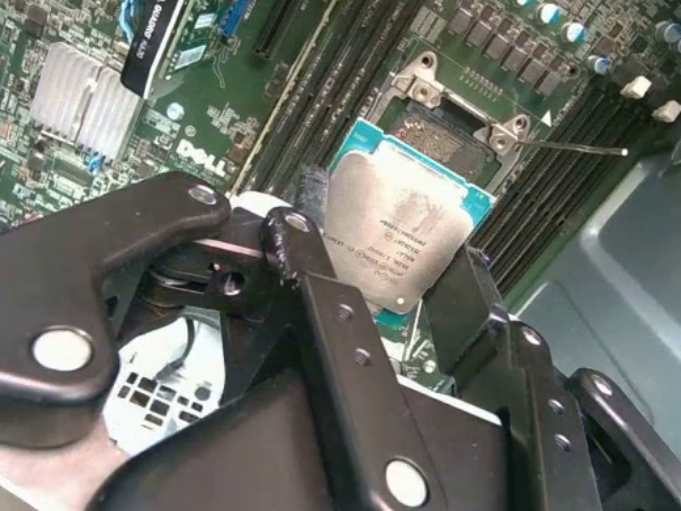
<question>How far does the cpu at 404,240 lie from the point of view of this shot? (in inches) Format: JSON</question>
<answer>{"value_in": 5.7}</answer>
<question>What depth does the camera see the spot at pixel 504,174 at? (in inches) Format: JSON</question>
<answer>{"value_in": 10.5}</answer>
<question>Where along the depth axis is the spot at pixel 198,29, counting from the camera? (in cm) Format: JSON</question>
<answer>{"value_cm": 19.3}</answer>
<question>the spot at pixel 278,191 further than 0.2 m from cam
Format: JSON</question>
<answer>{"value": true}</answer>
